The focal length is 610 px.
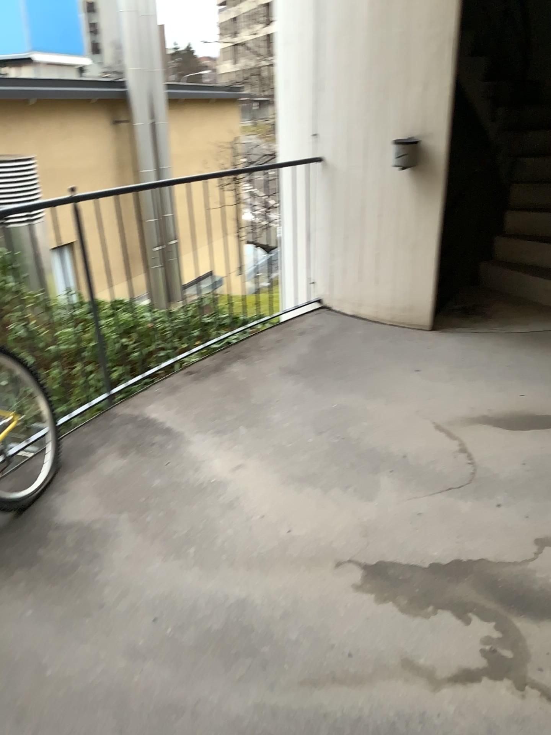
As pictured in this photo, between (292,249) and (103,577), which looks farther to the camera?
(292,249)

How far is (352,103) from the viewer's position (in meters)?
3.69

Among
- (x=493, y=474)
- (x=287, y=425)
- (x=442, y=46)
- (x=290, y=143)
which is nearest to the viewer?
(x=493, y=474)

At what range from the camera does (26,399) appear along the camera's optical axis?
2586 millimetres

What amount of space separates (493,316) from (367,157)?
1423 millimetres

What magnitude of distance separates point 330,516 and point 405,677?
684 mm

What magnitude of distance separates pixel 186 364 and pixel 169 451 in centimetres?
92

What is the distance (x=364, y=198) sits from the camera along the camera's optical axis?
3850 millimetres

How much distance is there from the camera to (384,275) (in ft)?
12.9

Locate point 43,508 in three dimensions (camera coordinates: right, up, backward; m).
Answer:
(-0.87, -0.56, -2.28)

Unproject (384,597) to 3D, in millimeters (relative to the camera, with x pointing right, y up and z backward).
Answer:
(332, -715, -1834)

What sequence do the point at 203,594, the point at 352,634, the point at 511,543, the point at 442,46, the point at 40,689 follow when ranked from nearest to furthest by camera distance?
the point at 40,689, the point at 352,634, the point at 203,594, the point at 511,543, the point at 442,46

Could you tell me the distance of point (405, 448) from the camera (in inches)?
104

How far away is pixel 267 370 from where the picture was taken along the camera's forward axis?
3.42m

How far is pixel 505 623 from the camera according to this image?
174 centimetres

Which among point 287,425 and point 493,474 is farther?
point 287,425

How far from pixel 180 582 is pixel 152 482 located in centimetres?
59

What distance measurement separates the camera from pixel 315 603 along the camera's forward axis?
1821 mm

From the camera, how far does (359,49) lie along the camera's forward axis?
3553 millimetres

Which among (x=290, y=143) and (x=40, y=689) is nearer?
(x=40, y=689)

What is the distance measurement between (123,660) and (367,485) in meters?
1.11

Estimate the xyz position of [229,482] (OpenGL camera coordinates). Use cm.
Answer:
(-18, -49, -241)

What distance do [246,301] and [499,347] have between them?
5.22 feet
